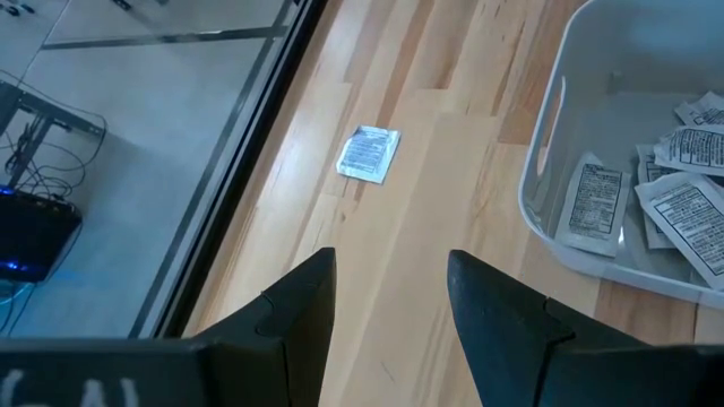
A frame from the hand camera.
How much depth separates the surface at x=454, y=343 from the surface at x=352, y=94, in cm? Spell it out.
twelve centimetres
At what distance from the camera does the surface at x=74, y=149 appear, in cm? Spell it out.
two hundred fifty-three centimetres
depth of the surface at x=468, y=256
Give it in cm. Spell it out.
ten centimetres
